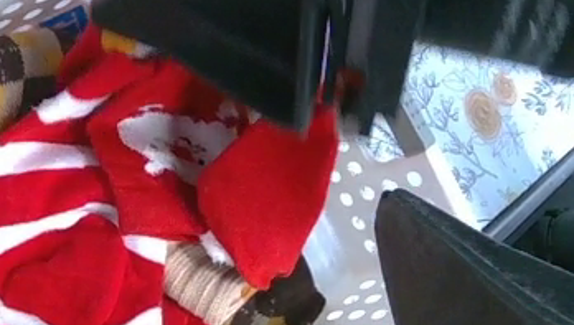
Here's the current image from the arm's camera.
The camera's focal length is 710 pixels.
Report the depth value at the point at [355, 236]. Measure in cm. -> 41.1 cm from the camera.
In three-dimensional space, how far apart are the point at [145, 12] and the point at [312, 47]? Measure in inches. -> Approximately 2.3 in.
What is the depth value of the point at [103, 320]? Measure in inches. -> 10.1 in, roughly.
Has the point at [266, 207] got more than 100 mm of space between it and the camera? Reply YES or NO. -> YES
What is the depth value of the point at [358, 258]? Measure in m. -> It's 0.407 m away.
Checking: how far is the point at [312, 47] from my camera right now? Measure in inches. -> The point at [312, 47] sits about 7.2 in away.
